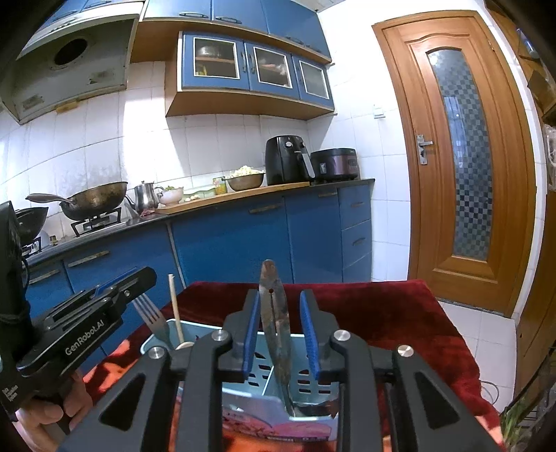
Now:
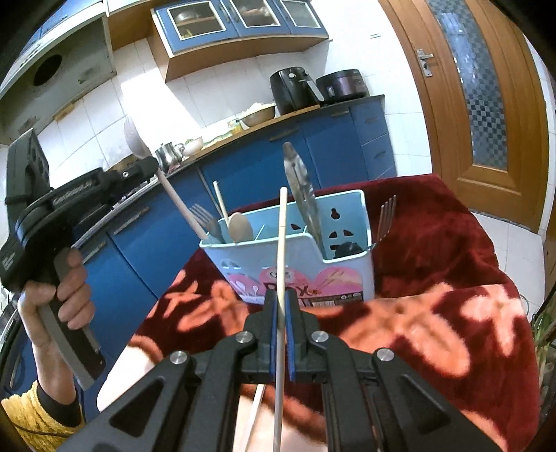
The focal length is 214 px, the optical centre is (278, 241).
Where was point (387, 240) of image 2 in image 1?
hidden
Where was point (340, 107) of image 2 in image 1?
[328, 188]
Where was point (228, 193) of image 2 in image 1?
[193, 262]
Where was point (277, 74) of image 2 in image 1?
[275, 139]
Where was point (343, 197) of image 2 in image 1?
hidden
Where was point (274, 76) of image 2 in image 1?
[271, 141]
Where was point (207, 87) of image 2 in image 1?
[204, 135]
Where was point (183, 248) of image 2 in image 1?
hidden
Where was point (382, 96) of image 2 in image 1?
[372, 181]
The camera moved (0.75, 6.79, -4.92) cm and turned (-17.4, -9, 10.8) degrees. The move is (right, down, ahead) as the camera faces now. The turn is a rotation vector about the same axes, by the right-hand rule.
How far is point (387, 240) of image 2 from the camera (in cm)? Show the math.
In image 1: hidden, so can't triangulate
Estimated depth ≈ 28.3 cm
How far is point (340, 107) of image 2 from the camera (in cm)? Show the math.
In image 1: (328, 188)
Lens distortion: too large to triangulate
Estimated depth ≈ 90.4 cm
